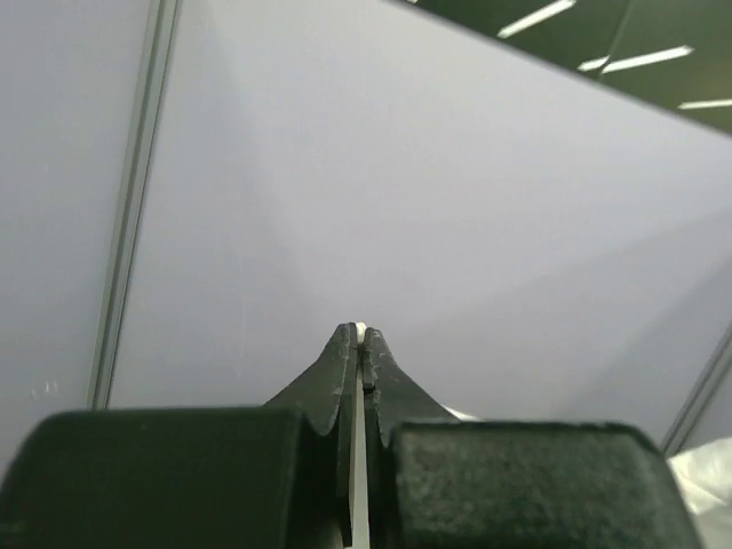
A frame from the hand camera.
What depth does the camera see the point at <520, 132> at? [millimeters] 754 mm
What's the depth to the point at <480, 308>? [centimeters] 85.5 cm
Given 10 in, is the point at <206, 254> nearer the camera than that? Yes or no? no
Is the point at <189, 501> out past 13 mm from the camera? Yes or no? yes
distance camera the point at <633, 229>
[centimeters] 83.5 cm
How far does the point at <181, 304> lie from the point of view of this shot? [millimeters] 792 mm
